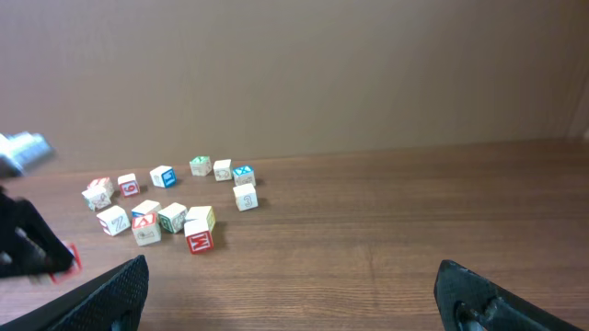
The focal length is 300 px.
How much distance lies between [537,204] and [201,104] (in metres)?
0.581

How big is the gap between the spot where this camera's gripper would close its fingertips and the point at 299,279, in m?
0.253

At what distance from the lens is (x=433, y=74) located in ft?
1.824

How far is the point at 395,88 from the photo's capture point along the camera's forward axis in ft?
1.869

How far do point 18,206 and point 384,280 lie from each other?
33.9 centimetres

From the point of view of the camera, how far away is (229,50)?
549 millimetres

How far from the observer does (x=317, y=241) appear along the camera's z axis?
0.385 meters

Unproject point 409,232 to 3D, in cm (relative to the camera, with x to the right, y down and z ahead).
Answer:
(15.1, 8.7, 38.3)

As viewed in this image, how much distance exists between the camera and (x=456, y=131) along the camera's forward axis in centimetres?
60.3

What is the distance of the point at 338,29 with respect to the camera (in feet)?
1.729

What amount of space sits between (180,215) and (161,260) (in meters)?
0.071

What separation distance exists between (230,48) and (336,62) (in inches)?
7.74

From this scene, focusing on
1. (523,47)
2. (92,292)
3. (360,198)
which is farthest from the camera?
(523,47)

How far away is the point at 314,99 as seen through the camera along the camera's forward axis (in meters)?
0.585

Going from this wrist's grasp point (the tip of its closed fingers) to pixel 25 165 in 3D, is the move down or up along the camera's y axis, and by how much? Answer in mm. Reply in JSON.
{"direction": "up", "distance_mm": 35}

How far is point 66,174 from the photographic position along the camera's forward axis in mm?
671

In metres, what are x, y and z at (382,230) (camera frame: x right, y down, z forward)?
(0.119, 0.086, 0.392)

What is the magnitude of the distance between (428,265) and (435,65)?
0.384 metres

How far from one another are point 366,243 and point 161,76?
48.2 centimetres

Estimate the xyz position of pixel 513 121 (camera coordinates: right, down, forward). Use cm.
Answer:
(44.2, -8.6, 59.0)

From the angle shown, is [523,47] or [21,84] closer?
[523,47]

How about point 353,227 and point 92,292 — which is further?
point 353,227

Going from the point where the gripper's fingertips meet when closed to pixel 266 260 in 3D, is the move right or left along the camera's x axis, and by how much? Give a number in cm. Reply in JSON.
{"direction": "left", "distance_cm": 3.0}

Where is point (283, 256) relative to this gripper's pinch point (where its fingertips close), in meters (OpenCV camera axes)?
(-0.009, 0.078, 0.269)

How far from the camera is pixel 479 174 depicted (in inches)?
19.61

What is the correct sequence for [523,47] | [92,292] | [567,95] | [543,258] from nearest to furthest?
[92,292], [543,258], [523,47], [567,95]
